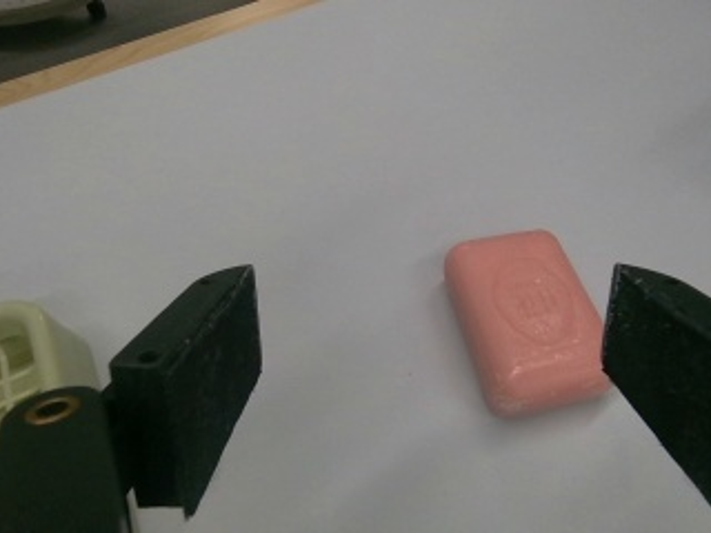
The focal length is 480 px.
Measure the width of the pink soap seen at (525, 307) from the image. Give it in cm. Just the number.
5
